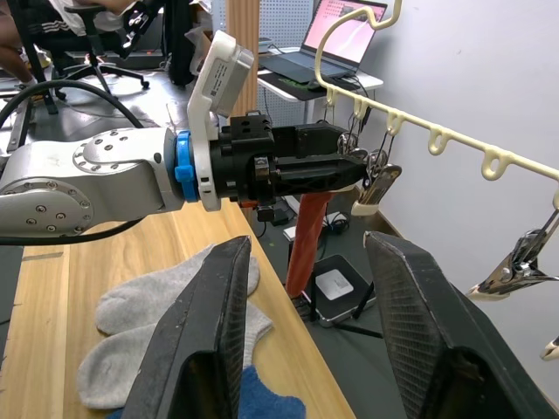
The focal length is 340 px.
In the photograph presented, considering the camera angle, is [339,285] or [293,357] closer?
[293,357]

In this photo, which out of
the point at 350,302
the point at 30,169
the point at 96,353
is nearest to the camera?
the point at 30,169

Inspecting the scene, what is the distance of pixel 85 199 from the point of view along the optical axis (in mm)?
212

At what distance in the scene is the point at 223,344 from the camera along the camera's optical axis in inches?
2.44

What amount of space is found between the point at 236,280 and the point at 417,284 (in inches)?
1.52

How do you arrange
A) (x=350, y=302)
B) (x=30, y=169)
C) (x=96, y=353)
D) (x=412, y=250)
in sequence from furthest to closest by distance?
1. (x=350, y=302)
2. (x=96, y=353)
3. (x=30, y=169)
4. (x=412, y=250)

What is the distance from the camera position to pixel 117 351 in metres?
0.321

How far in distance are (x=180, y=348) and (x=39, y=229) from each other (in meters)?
0.206

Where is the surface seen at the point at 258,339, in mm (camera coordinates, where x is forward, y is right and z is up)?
(350, -24, -136)

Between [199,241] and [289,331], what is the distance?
17.9 cm

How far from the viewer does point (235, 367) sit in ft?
0.234

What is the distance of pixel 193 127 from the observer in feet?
0.741

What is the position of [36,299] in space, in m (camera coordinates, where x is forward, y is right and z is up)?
(0.373, -0.273, -0.103)

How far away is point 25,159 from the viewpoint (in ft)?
0.685

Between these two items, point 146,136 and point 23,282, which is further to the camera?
point 23,282

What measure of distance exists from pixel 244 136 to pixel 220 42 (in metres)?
0.060

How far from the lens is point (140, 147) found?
219mm

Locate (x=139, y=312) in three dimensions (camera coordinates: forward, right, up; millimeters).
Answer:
(356, -150, -111)

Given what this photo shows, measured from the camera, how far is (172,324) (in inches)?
2.60

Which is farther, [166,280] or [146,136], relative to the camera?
[166,280]

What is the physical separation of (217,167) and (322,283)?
1.004 metres

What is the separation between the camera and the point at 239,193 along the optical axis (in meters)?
0.244

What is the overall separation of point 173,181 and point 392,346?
0.188 m
